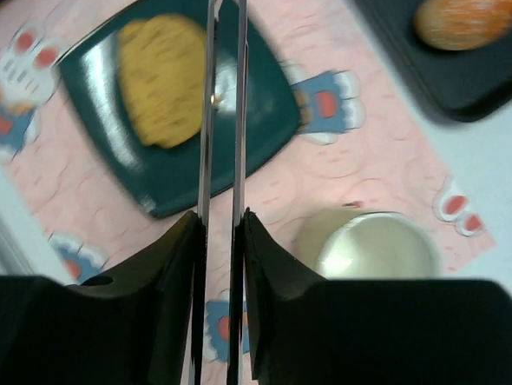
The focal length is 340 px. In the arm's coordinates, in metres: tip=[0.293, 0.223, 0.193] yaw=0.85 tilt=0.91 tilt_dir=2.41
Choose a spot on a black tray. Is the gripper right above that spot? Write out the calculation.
Black tray: pixel (467, 84)
Going straight down, the gripper lands at: (226, 202)
Offset right in the picture ≈ 0.231 m
Offset up in the picture ≈ 0.115 m
Picture right, in the arm's axes = (cos(yaw), sin(yaw)) = (cos(0.85), sin(0.85)) = (0.660, 0.751)
Picture up, in the arm's axes = (-sin(yaw), cos(yaw)) = (-0.751, 0.660)
Move = offset right × picture right + offset up × picture up = 0.231 × (0.660, 0.751) + 0.115 × (-0.751, 0.660) = (0.066, 0.249) m
Goal = tip + move = (0.293, 0.223) + (0.066, 0.249) = (0.359, 0.472) m
Distance to move = √(0.066² + 0.249²) = 0.258 m
Lined up (within 0.02 m)? 0.258 ≥ 0.02, so no
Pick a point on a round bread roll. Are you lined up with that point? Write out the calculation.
Round bread roll: pixel (465, 16)
Going straight down, the gripper lands at: (226, 202)
Offset right in the picture ≈ 0.200 m
Offset up in the picture ≈ 0.159 m
Picture right, in the arm's axes = (cos(yaw), sin(yaw)) = (cos(0.85), sin(0.85)) = (0.660, 0.751)
Picture up, in the arm's axes = (-sin(yaw), cos(yaw)) = (-0.751, 0.660)
Move = offset right × picture right + offset up × picture up = 0.200 × (0.660, 0.751) + 0.159 × (-0.751, 0.660) = (0.013, 0.255) m
Goal = tip + move = (0.293, 0.223) + (0.013, 0.255) = (0.306, 0.478) m
Distance to move = √(0.013² + 0.255²) = 0.255 m
Lined up (within 0.02 m)? 0.255 ≥ 0.02, so no
